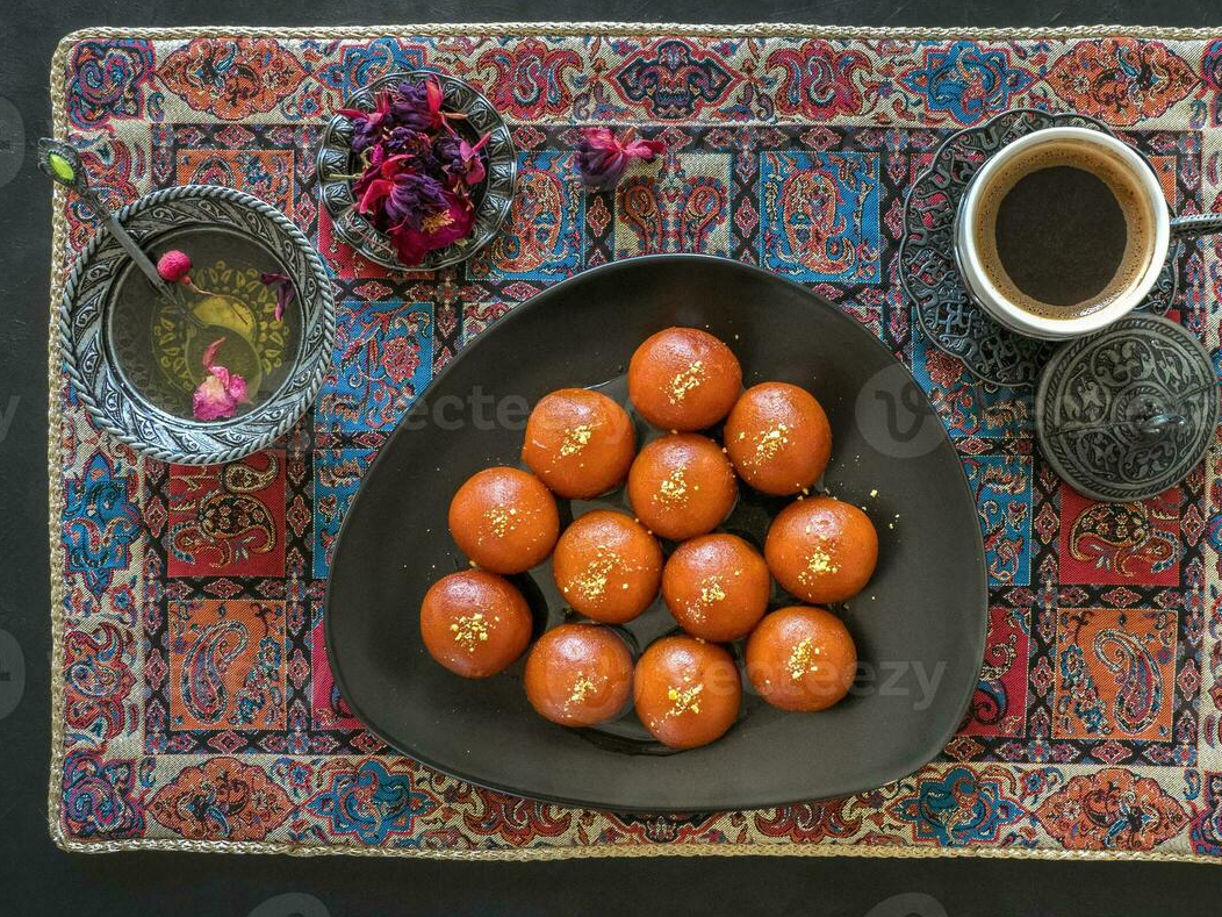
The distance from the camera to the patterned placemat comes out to 17.3in.
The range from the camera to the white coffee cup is 15.6in.
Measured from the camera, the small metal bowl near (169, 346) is 16.7in away.
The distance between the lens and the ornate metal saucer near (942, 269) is 16.8in.
